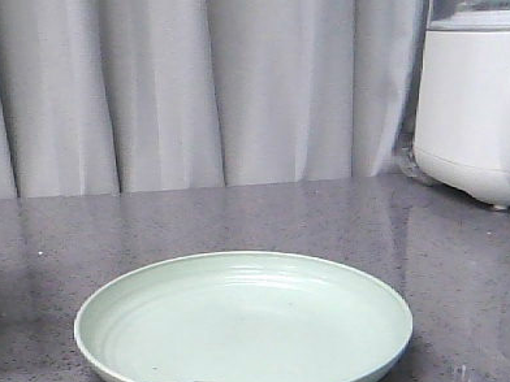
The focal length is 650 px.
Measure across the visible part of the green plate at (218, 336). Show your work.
True span ≈ 18.4 cm
Opposite edges: (74, 336), (410, 336)
Apparent span = 410 − 74 = 336 px
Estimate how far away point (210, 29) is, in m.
0.735
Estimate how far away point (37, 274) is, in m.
0.549
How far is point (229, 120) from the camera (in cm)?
77.6
